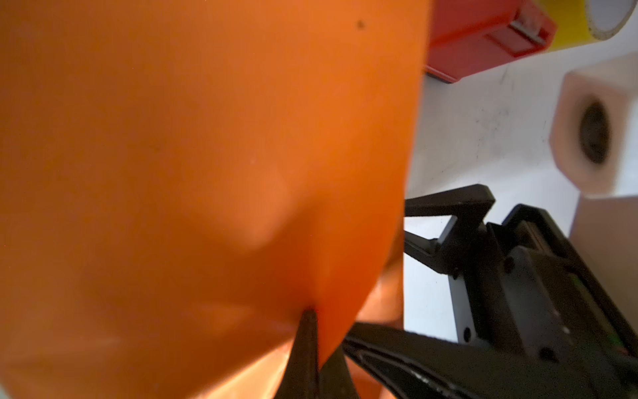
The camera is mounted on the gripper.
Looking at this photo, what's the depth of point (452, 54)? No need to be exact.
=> 13 cm
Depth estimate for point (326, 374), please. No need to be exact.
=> 6 cm
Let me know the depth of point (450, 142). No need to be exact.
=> 20 cm
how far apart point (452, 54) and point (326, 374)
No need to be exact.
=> 17 cm
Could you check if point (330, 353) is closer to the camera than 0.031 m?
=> no
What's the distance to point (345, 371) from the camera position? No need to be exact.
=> 6 cm
